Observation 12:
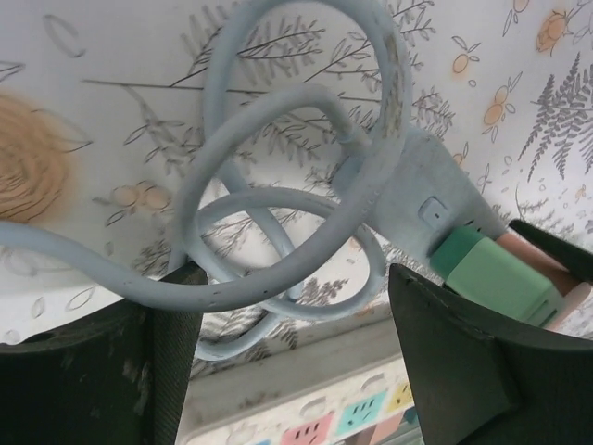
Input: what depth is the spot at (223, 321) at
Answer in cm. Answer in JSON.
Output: {"result_cm": 17.8}
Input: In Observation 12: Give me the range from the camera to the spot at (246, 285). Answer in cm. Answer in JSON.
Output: {"result_cm": 9.5}
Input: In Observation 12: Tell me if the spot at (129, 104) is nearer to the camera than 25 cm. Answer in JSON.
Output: {"result": true}
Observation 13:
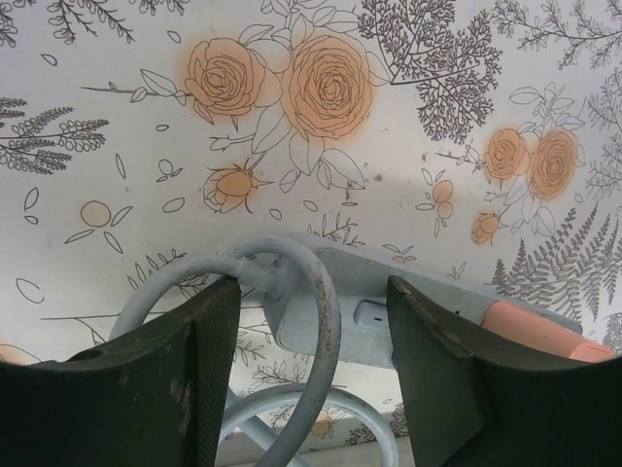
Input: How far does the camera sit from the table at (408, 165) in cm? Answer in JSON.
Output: {"result_cm": 17.6}
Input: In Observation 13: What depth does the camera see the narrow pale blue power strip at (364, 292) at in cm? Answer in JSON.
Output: {"result_cm": 15.8}
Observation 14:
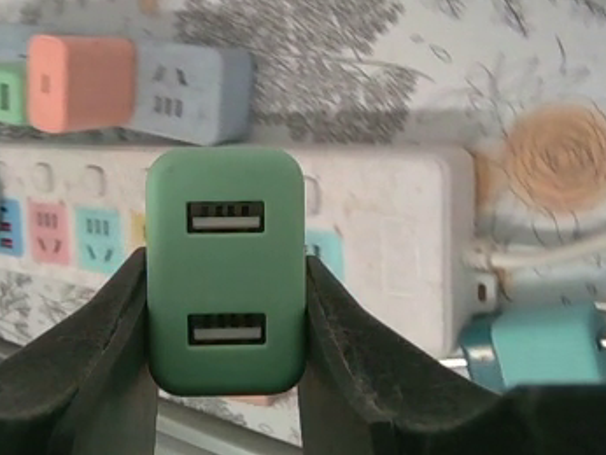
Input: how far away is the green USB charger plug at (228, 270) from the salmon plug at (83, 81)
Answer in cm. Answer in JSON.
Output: {"result_cm": 20.8}
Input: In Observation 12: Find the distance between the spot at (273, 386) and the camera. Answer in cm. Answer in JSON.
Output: {"result_cm": 19.1}
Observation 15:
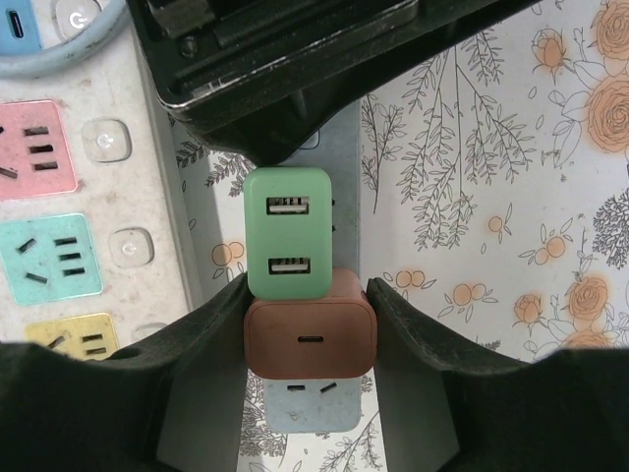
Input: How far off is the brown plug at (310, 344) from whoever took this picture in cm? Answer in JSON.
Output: {"result_cm": 12.2}
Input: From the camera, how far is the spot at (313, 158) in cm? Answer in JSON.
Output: {"result_cm": 15.1}
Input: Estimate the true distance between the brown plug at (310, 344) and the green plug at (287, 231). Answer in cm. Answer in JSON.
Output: {"result_cm": 3.7}
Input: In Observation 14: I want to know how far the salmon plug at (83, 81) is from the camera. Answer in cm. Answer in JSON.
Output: {"result_cm": 29.2}
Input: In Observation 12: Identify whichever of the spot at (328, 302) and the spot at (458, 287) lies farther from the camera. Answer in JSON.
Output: {"result": "spot at (328, 302)"}
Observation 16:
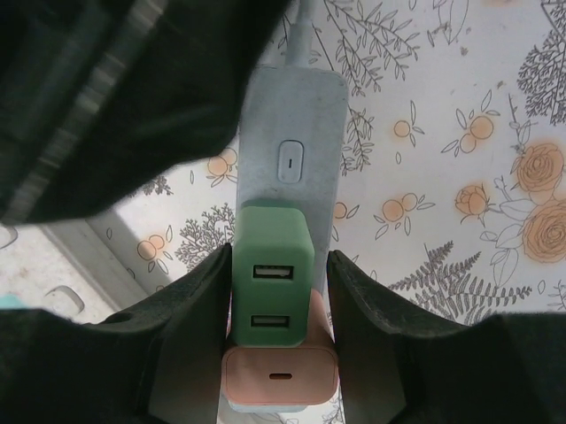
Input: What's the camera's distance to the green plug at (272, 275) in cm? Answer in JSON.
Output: {"result_cm": 11.4}
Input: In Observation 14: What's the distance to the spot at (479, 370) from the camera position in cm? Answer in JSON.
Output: {"result_cm": 25.8}
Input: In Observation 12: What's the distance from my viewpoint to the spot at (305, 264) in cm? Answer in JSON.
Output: {"result_cm": 9.4}
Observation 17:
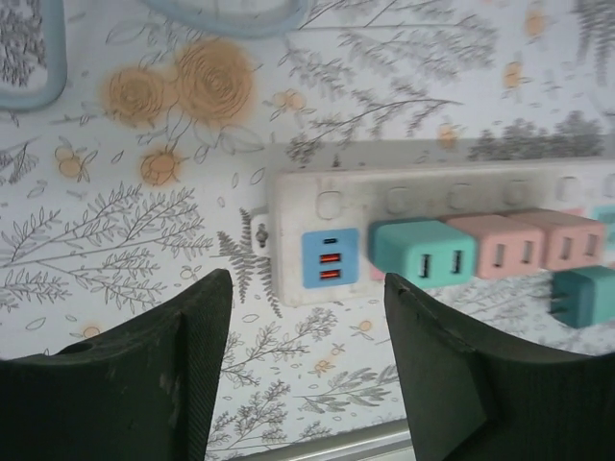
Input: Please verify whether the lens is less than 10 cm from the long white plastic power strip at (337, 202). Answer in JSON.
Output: {"result": false}
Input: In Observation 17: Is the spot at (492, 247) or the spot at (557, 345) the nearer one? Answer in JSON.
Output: {"result": "spot at (492, 247)"}
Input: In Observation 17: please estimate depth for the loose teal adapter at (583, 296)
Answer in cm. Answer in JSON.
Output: {"result_cm": 28.6}
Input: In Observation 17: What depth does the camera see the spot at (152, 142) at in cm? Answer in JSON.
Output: {"result_cm": 20.8}
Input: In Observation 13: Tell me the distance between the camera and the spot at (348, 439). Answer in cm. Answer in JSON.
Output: {"result_cm": 20.8}
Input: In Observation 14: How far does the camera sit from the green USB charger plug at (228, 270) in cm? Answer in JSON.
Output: {"result_cm": 11.6}
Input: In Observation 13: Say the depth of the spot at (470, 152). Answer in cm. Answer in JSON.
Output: {"result_cm": 18.9}
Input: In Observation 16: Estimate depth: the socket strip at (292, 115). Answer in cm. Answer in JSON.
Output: {"result_cm": 13.8}
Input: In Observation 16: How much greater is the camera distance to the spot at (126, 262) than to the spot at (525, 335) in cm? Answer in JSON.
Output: {"result_cm": 15.3}
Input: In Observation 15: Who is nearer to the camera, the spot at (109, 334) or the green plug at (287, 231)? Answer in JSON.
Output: {"result": "green plug at (287, 231)"}
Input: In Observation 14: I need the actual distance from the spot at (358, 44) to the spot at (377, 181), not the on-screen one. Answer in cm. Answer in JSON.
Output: {"result_cm": 6.5}
